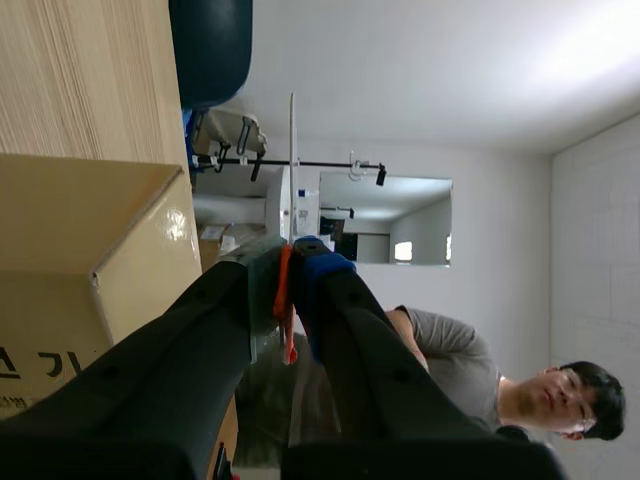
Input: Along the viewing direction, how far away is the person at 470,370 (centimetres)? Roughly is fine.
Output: 98
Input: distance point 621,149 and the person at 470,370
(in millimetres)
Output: 1662
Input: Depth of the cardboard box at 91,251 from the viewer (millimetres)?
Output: 145
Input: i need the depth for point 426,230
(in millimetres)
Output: 2766
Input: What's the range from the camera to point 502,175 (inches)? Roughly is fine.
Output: 98
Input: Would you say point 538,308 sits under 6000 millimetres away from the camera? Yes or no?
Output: yes
